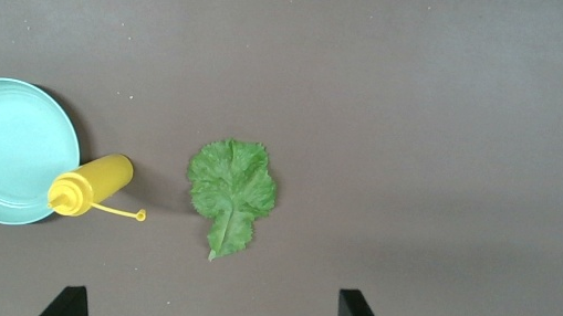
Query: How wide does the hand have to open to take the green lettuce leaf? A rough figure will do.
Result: 110 mm
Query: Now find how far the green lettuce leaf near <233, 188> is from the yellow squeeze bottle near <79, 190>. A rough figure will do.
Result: 202 mm
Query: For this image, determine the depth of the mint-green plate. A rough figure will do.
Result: 585 mm
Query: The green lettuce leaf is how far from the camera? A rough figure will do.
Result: 569 mm
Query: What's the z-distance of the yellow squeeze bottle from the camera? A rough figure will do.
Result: 441 mm
